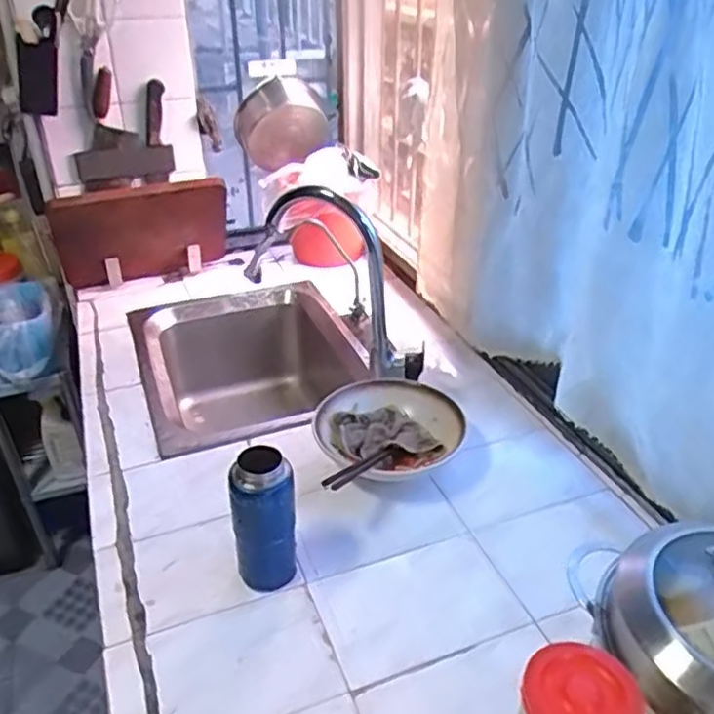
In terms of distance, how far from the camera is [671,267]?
74.9 centimetres

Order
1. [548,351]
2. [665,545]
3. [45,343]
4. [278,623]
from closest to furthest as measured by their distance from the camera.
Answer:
[665,545]
[278,623]
[548,351]
[45,343]

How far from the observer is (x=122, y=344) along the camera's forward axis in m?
1.25

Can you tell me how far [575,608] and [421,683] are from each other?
0.20m

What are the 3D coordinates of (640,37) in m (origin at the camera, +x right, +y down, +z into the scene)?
(0.305, -0.344, 0.736)

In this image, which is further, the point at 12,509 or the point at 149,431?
the point at 12,509

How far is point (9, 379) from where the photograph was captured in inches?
54.18

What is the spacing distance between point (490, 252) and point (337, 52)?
0.78 metres

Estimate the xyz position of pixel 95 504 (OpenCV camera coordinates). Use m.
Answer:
(-0.348, 0.196, 0.909)

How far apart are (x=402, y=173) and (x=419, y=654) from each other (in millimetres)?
1077

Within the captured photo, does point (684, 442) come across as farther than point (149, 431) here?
No

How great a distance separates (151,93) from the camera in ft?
4.45

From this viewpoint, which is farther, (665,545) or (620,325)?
(620,325)

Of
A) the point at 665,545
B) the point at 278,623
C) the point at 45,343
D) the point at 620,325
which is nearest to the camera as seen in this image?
the point at 665,545

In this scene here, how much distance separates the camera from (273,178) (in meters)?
1.43

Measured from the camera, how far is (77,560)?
1.65 m

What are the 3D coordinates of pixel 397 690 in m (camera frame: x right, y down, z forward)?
(0.041, 0.338, 0.694)

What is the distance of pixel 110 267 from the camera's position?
144.3cm

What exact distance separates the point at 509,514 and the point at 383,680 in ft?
0.93

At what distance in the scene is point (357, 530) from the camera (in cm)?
85.3

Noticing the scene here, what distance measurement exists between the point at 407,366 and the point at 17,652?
109.8 centimetres

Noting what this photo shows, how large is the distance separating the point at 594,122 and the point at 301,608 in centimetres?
68.0

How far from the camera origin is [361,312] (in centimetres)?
125.3
